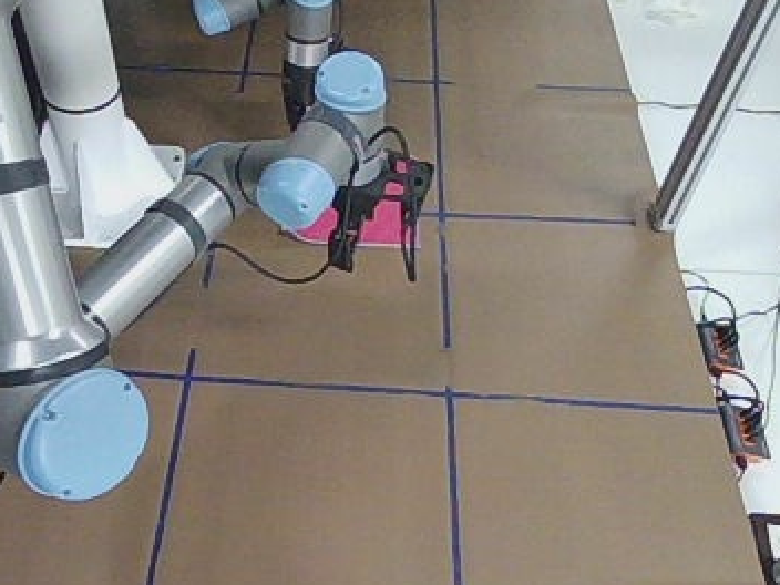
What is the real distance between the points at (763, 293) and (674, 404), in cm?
45.1
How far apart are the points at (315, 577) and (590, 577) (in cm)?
35.9
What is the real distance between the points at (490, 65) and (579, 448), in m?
0.960
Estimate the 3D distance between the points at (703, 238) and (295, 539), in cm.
105.0
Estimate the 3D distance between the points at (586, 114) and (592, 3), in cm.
43.1
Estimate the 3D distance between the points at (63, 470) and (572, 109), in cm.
138.8
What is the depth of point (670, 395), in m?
1.239
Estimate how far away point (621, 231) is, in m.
1.445
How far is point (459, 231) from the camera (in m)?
1.448
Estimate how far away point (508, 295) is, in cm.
135.6
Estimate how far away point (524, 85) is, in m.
1.696
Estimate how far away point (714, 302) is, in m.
1.465
